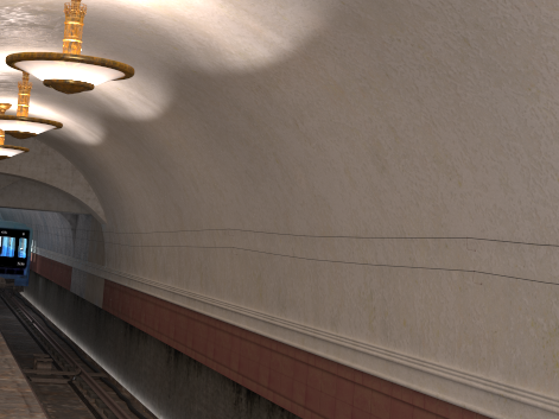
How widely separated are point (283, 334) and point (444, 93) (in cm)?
523

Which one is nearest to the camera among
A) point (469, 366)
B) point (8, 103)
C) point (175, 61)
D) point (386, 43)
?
point (386, 43)

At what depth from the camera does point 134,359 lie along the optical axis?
1980cm

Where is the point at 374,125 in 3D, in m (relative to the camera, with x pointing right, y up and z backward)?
(0.71, 0.64, -8.04)

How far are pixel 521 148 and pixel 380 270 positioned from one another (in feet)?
9.25

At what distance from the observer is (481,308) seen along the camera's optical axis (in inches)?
295

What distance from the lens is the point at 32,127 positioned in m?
12.4

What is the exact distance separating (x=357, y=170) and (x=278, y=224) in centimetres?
269

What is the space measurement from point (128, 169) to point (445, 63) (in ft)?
37.6

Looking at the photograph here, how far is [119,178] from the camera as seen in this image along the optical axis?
18802 millimetres

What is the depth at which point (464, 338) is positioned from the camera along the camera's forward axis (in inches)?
304

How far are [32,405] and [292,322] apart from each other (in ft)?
10.2

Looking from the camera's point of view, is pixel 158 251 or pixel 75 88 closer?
pixel 75 88

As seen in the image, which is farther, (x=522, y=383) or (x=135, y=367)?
(x=135, y=367)

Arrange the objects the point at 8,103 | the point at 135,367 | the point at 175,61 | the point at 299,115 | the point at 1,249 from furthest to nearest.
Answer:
the point at 1,249, the point at 135,367, the point at 8,103, the point at 175,61, the point at 299,115

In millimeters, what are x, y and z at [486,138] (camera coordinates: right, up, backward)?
(1277, 447, -6720)

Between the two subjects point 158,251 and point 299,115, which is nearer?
point 299,115

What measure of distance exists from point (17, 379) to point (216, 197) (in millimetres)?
3535

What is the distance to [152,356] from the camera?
60.1 ft

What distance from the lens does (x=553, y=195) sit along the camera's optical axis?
20.8ft

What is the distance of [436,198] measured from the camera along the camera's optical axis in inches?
305

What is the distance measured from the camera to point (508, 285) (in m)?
7.11

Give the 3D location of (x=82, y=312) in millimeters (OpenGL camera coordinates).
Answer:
(-5076, -2668, -26879)
